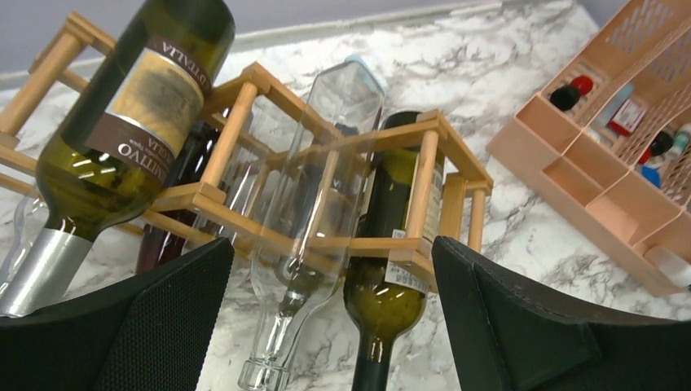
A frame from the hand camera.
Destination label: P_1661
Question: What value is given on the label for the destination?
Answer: The destination label given is P_1661.

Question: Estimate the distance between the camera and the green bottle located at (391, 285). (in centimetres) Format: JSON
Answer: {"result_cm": 28.8}

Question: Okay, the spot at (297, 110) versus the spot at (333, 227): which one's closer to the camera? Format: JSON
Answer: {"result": "spot at (333, 227)"}

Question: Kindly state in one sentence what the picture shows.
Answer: The picture shows a robotic gripper positioned before a wooden rack of glass bottles, with a plastic organizer nearby on a marble-patterned surface.

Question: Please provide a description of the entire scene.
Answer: Several glass bottles, some green and some clear, rest at an angle in and around a light wooden rack on a white marble-patterned surface. To the right is a pinkish-orange plastic organizer with compartments containing small items. Two dark gripper fingers extend into view from the bottom of the image.

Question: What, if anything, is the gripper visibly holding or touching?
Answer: Nothing that is clearly visible.

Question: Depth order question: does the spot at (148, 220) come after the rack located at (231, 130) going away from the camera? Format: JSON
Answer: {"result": true}

